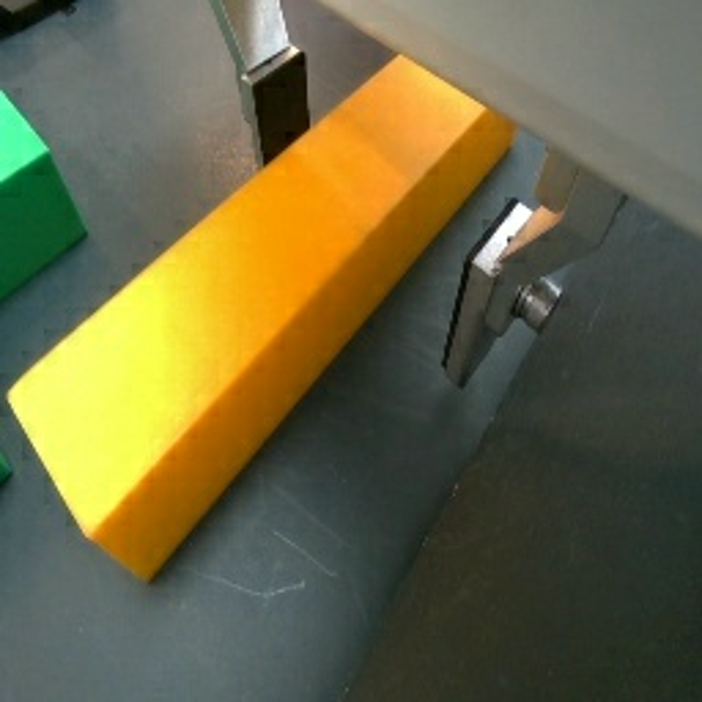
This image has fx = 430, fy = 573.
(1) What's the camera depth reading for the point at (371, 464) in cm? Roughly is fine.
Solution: 13
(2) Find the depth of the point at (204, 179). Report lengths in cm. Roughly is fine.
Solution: 18
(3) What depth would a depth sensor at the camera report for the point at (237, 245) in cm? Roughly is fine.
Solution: 12
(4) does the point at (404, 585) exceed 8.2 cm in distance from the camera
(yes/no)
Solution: Yes
